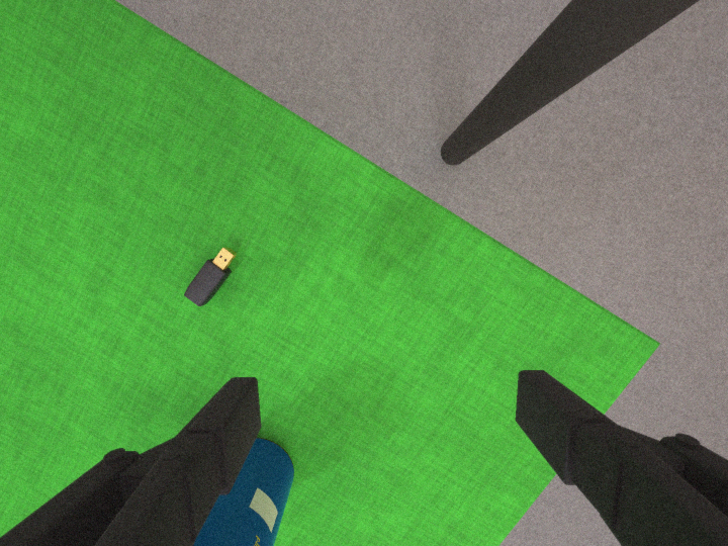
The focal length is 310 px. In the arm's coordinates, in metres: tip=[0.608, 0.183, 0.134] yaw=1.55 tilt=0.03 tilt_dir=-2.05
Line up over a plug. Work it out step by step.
Plug: pixel (210, 277)
Going straight down, the gripper lands at: (380, 329)
Gap right in the picture: about -0.107 m
Gap up in the picture: about 0.039 m
Picture right, in the arm's axes = (cos(yaw), sin(yaw)) = (cos(1.55), sin(1.55)) = (0.021, 1.000)
Picture up, in the arm's axes = (-sin(yaw), cos(yaw)) = (-1.000, 0.021)
Move = gap right * picture right + gap up * picture up = -0.107 * (0.021, 1.000) + 0.039 * (-1.000, 0.021) = (-0.041, -0.106) m
New position = tip + move = (0.608, 0.183) + (-0.041, -0.106) = (0.567, 0.077) m
Length of the move = sqrt((-0.041)^2 + (-0.106)^2) = 0.114 m
Lined up to begin with (within 0.02 m)? 0.114 >= 0.02, so no
